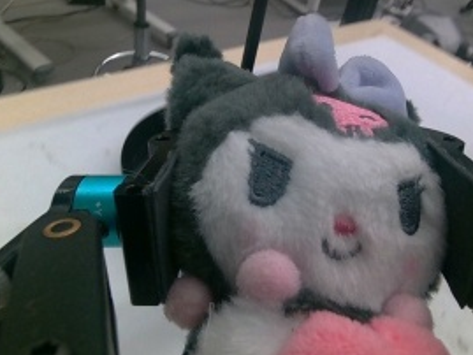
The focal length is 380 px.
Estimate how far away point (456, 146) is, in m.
0.091
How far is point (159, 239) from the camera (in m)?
0.075
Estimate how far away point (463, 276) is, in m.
0.079
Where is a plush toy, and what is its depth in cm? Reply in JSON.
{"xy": [306, 215], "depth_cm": 7.3}
